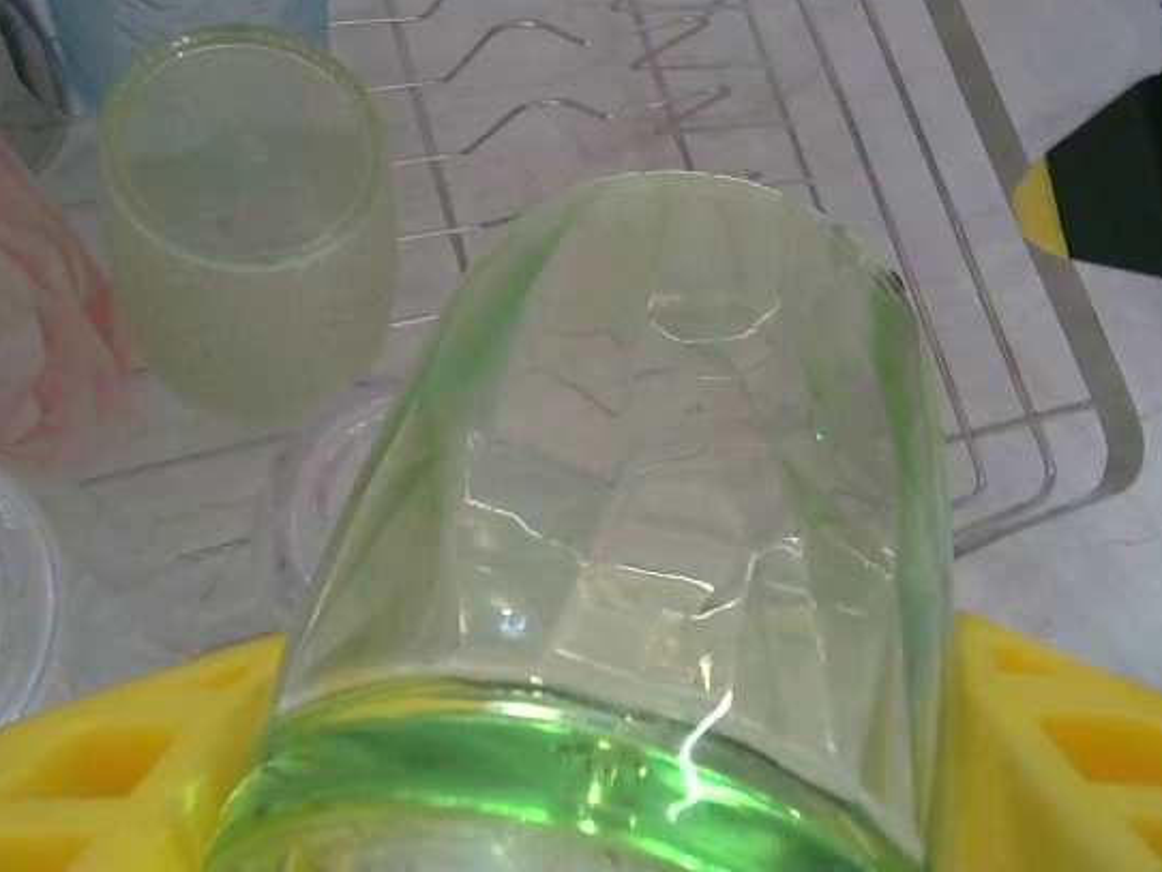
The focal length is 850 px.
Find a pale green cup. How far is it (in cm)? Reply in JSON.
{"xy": [245, 219], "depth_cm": 17.4}
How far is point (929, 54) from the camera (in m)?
0.472
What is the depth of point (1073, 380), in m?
0.441
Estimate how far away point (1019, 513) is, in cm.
40.3
